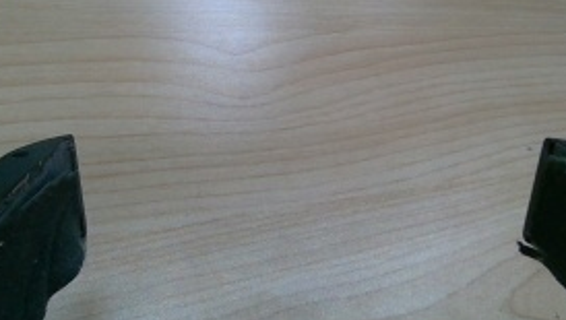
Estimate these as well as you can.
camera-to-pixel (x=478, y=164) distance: 167 mm
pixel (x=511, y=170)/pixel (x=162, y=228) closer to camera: pixel (x=162, y=228)
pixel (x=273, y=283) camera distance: 119 mm
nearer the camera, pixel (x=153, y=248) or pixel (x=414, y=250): pixel (x=153, y=248)
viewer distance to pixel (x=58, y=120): 134 mm
